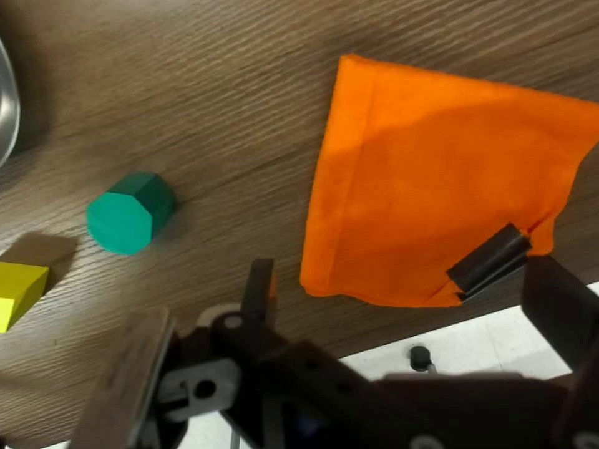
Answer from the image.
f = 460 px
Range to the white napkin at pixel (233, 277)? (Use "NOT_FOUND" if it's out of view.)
NOT_FOUND

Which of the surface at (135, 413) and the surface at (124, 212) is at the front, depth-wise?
Looks like the surface at (135, 413).

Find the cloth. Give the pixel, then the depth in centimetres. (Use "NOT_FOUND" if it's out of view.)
(438, 188), 29.1 cm

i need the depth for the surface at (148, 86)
The camera is 28.2 cm from the surface at (148, 86).

